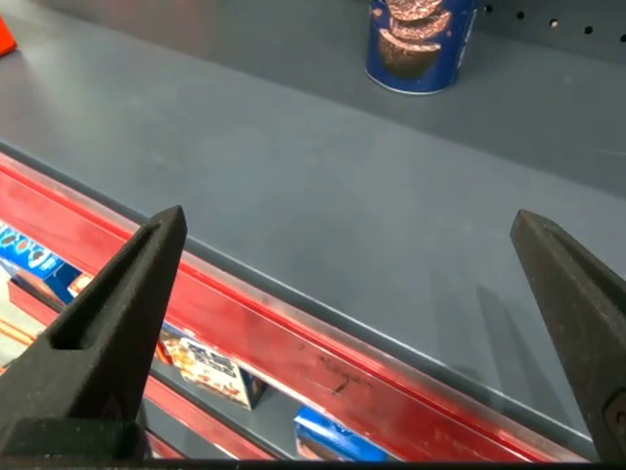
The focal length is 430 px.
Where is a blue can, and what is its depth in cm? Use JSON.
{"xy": [420, 28], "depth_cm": 73.4}
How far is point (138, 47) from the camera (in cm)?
94.4
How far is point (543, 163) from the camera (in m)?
0.688
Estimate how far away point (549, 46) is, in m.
0.961
